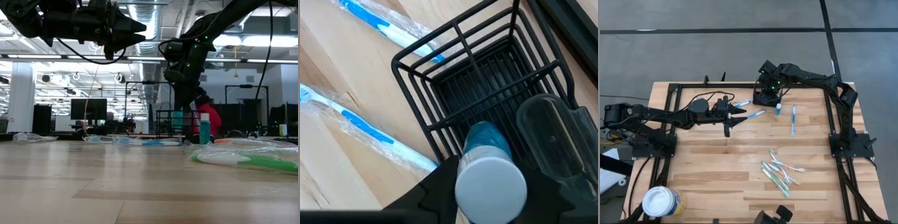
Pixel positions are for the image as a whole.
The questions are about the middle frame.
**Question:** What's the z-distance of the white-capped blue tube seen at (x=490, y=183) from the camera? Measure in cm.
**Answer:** 7.0

